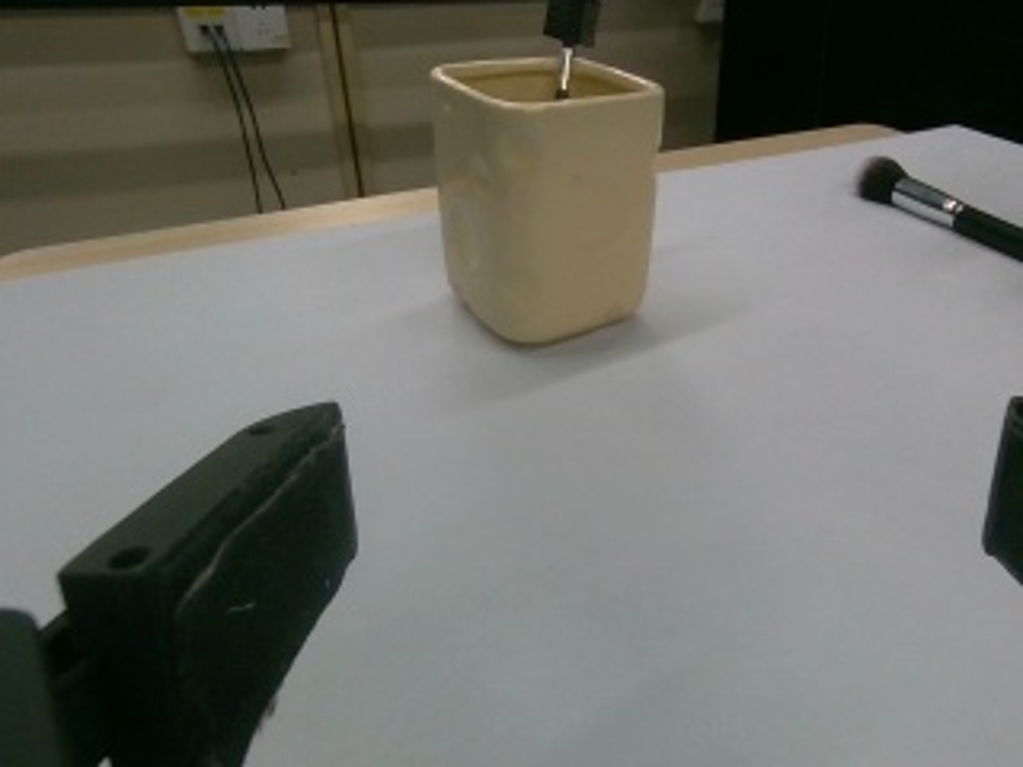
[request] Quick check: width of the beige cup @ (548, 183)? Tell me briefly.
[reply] Best guess: 3.8 in.
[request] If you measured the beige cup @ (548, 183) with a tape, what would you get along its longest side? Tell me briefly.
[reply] That's around 5.3 in.
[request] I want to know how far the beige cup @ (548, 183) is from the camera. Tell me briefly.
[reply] Somewhere near 10.6 in.
